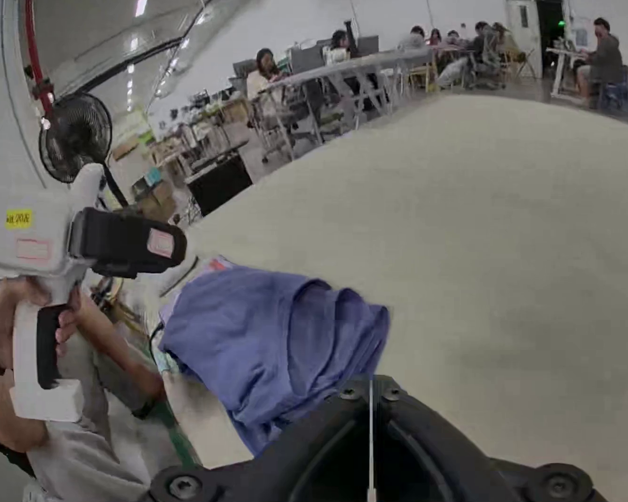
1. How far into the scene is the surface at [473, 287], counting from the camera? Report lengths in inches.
10.6 inches
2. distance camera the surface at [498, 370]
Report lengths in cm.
18.9 centimeters
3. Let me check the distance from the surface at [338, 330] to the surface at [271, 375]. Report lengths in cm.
8.3 centimeters
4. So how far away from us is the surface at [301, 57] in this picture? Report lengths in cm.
183.6 centimeters
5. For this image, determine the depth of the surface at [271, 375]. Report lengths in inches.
9.5 inches
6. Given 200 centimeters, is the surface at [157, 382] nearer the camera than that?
yes
